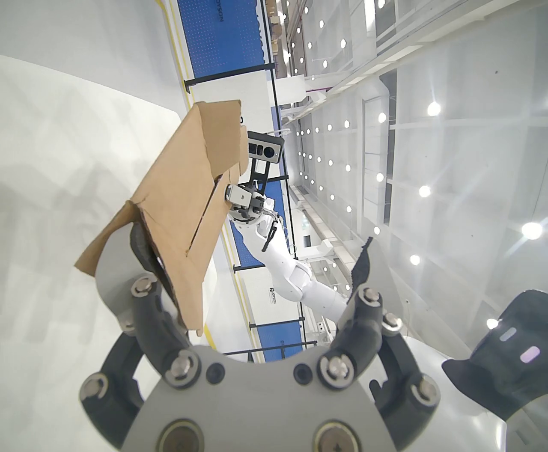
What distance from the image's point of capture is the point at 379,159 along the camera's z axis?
13.191 feet

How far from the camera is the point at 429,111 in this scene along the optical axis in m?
2.715

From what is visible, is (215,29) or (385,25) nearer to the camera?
(215,29)

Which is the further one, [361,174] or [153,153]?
[361,174]

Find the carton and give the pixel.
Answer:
[184, 202]

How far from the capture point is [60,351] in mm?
184

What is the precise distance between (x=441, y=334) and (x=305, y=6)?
748.5 centimetres

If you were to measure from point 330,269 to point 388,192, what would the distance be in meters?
2.601

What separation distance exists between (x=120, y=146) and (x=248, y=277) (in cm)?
349.7

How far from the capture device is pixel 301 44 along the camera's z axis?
5175 millimetres

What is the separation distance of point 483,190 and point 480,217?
0.340 metres

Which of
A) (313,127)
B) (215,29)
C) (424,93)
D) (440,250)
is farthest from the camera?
(313,127)

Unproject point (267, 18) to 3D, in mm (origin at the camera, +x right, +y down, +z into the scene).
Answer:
(75, -2616, 2377)

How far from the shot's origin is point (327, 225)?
6239 mm

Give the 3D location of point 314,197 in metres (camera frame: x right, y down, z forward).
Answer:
(1.692, -1.034, 6.532)

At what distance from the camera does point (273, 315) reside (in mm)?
3855

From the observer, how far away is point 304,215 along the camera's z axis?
6.130 m

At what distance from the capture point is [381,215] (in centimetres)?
428.9
